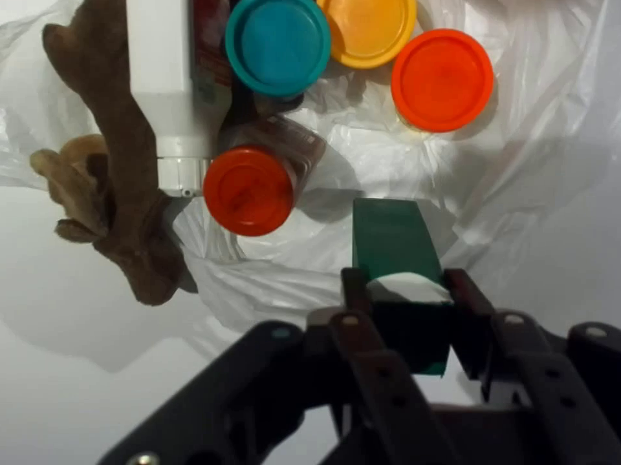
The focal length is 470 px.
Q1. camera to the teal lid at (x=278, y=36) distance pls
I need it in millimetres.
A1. It's roughly 227 millimetres from the lens.

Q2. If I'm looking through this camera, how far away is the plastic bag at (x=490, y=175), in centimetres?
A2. That's 26.6 centimetres.

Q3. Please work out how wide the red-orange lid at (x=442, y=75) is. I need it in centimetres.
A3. Something like 5.1 centimetres.

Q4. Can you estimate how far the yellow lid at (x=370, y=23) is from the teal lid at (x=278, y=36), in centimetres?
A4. About 4.9 centimetres apart.

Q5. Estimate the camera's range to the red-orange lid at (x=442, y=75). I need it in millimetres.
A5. I'd say 246 millimetres.

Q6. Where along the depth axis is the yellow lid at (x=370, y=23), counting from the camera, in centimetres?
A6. 24.1 centimetres or so.

